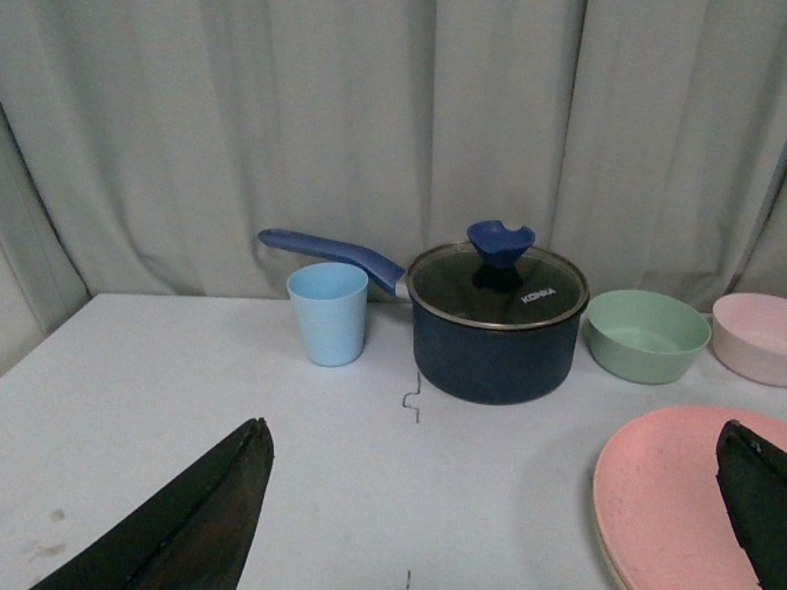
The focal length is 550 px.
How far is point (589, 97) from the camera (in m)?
0.487
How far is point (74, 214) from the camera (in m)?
0.577
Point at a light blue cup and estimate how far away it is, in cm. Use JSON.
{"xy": [338, 286], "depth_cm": 55.6}
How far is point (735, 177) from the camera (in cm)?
54.8
